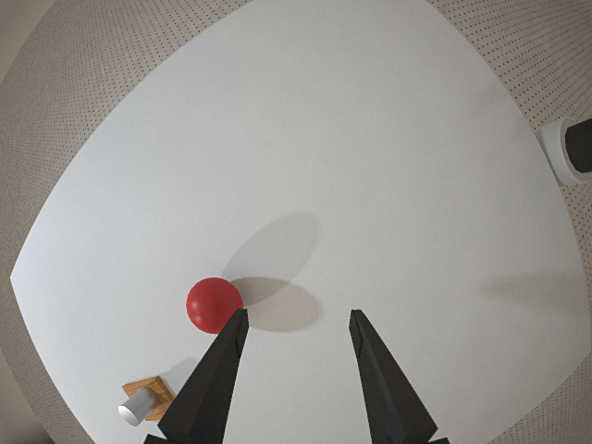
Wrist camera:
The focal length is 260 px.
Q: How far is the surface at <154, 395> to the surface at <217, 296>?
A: 229 millimeters
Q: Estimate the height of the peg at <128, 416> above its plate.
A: 57 millimeters
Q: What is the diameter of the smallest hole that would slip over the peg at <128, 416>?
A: 36 millimeters
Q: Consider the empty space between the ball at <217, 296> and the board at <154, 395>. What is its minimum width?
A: 153 millimeters
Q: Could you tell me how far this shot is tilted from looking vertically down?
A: 9°
